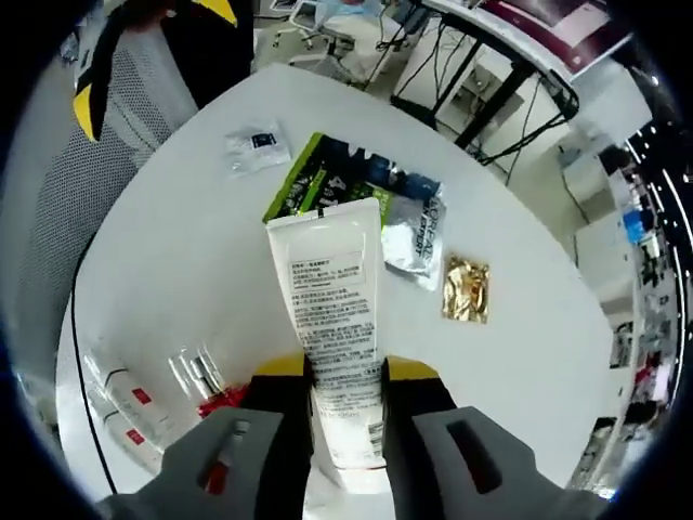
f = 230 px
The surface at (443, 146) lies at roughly 0.26 m from the camera.
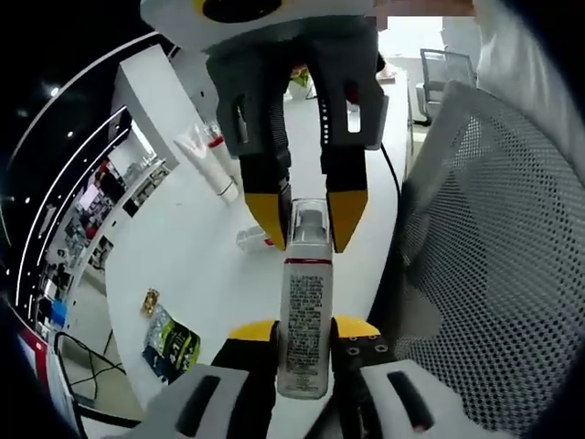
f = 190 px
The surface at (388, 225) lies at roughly 0.22 m from the camera.
